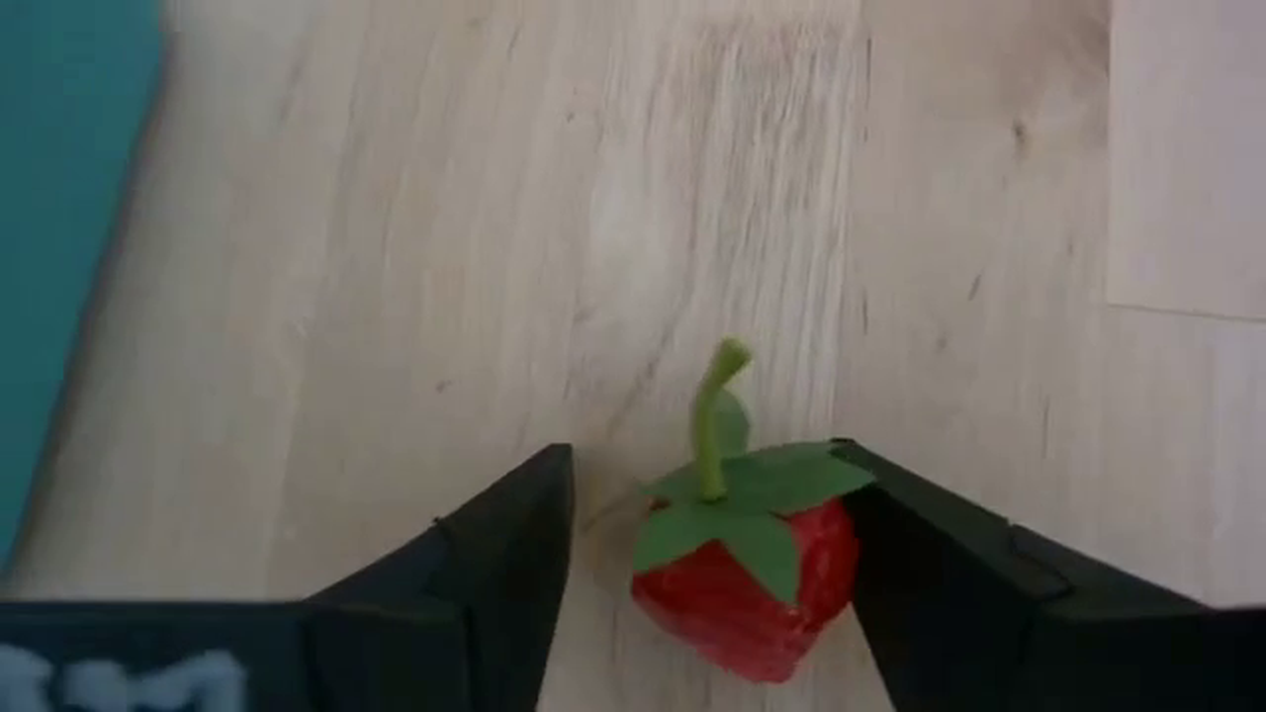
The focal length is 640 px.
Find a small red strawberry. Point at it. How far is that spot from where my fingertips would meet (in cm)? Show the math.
Where the fingertips would meet: pixel (697, 466), depth ≈ 10.9 cm
Small red strawberry: pixel (744, 556), depth ≈ 7.9 cm
Forward = object depth - fingertip depth = 7.9 - 10.9 = -3.0 cm
Right of the fingertips ≈ 0.3 cm
Down from the fingertips ≈ 0.6 cm
Straight-line distance = √(forward² + right² + down²) = √((-3.0)² + 0.3² + 0.6²) = 3.1 cm
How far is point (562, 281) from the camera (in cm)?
10.9
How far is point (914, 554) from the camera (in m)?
0.076
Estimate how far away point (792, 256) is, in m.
0.110
